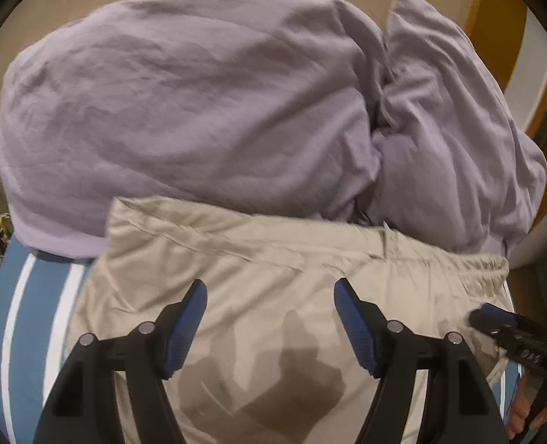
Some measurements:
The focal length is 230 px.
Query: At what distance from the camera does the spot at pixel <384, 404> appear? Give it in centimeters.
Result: 4
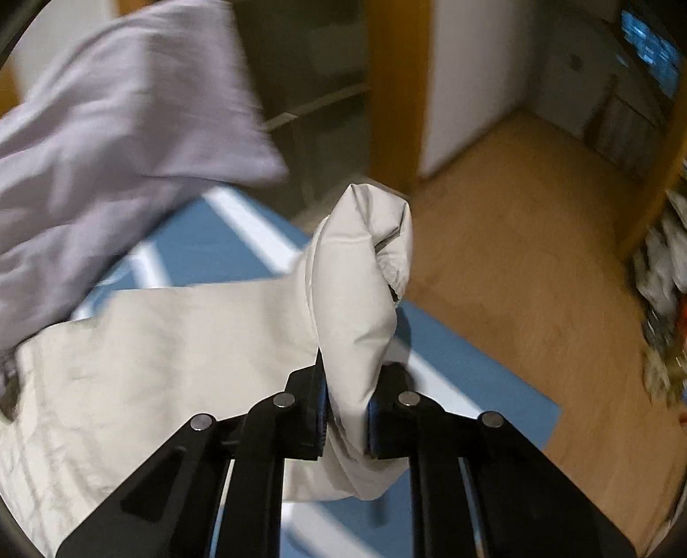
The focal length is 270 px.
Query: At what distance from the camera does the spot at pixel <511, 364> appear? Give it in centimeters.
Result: 90
